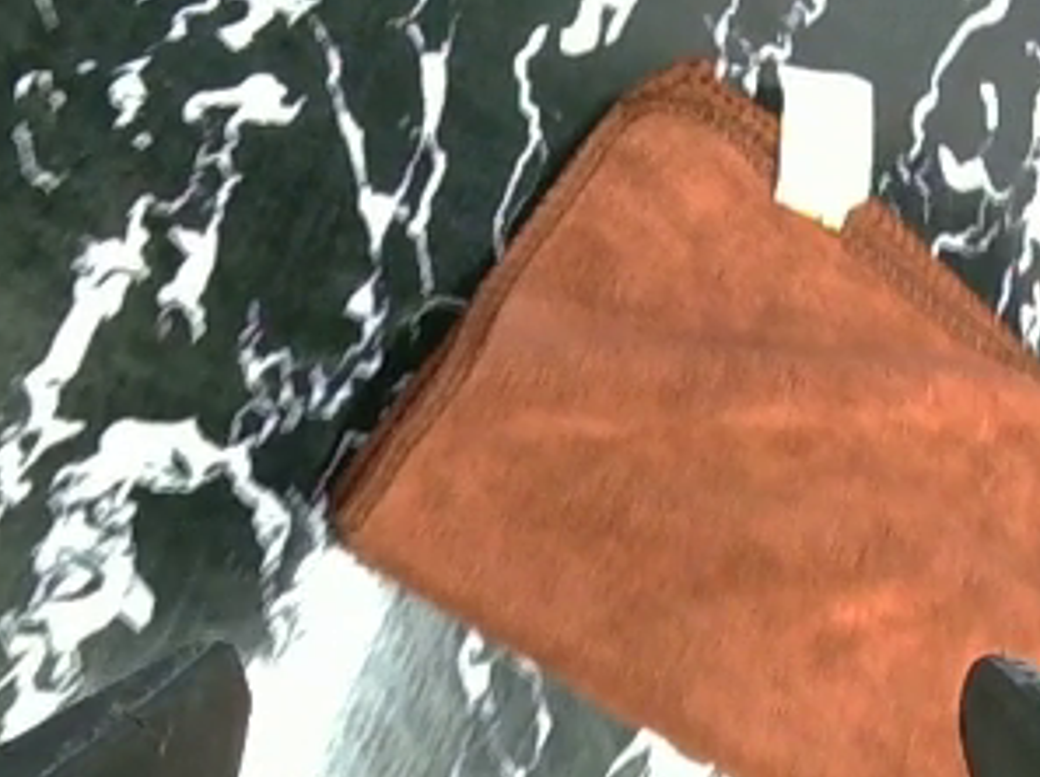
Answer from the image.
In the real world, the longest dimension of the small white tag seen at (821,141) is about 37 millimetres.
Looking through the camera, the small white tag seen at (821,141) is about 332 millimetres away.
